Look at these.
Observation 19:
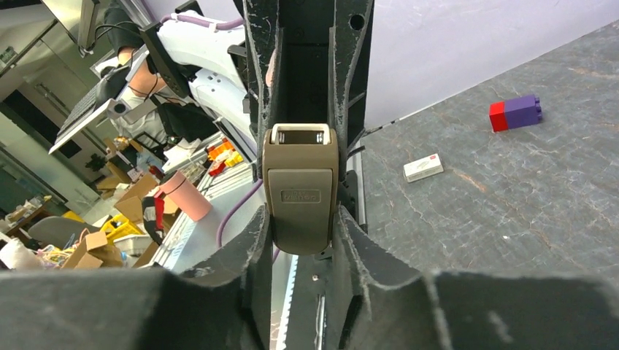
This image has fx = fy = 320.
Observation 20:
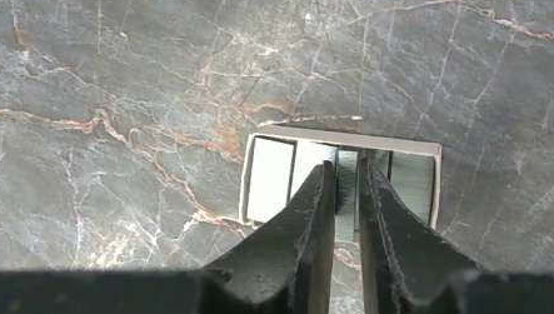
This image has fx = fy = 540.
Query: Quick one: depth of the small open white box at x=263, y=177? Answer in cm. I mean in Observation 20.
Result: About 16.7 centimetres.
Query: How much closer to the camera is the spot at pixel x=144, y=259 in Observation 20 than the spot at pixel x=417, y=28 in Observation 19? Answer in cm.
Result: 43.9 centimetres.
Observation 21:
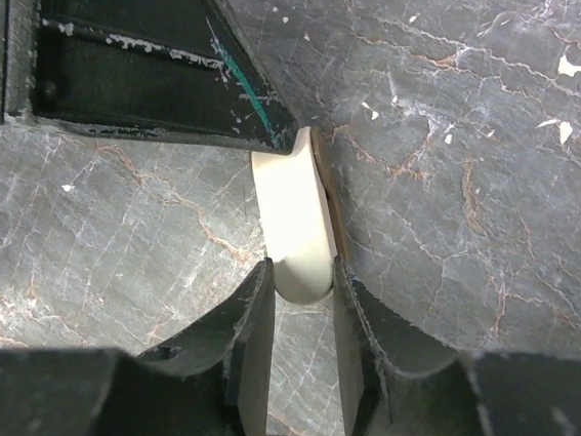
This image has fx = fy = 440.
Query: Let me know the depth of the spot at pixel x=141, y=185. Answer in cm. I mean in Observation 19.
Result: About 286.4 centimetres.
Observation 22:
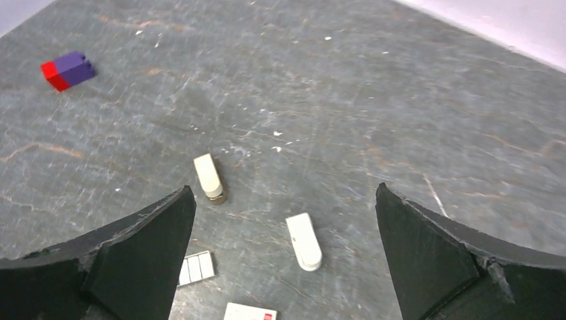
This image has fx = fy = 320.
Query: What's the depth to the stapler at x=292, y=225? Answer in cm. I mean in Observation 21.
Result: About 15.3 centimetres.
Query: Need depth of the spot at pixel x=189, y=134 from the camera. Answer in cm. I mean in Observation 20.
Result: About 18.2 centimetres.
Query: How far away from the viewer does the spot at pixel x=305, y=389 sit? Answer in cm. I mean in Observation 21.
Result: About 18.0 centimetres.
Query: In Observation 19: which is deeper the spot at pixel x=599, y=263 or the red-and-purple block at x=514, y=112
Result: The red-and-purple block at x=514, y=112.
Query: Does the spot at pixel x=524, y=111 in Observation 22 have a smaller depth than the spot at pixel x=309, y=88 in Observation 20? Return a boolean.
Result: False
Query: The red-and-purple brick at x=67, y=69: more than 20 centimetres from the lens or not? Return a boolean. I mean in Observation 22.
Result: True
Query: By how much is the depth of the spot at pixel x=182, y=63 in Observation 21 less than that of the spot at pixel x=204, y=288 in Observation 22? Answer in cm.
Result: 24.7 centimetres.
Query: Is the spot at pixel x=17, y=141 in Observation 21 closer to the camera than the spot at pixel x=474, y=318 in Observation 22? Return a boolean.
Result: False
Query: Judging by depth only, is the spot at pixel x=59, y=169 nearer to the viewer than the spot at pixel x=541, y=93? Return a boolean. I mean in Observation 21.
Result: False
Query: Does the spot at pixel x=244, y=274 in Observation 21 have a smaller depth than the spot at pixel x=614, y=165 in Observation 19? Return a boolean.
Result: True
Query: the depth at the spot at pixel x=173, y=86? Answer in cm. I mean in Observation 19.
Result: About 50.5 centimetres.
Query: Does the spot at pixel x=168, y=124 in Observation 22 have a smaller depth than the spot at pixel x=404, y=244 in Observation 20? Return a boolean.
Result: False
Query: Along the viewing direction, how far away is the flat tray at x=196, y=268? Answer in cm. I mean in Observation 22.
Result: About 37.6 centimetres.
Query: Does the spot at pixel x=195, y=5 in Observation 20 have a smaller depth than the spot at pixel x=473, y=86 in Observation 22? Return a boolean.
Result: True
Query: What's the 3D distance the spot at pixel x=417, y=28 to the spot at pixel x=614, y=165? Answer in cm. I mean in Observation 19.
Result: About 43.0 centimetres.
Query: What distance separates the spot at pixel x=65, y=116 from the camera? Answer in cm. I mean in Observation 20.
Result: About 19.6 centimetres.
